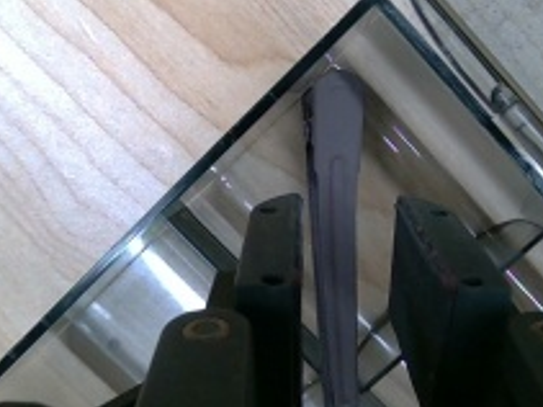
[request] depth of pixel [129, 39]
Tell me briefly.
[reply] The camera sees pixel [129, 39] at a depth of 146 mm.
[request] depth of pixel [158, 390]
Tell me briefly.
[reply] The camera sees pixel [158, 390] at a depth of 59 mm.
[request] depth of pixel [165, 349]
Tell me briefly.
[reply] The camera sees pixel [165, 349] at a depth of 65 mm.
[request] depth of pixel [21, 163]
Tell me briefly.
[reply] The camera sees pixel [21, 163] at a depth of 153 mm.
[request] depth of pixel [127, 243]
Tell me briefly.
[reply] The camera sees pixel [127, 243] at a depth of 154 mm.
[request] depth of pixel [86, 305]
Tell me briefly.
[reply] The camera sees pixel [86, 305] at a depth of 157 mm.
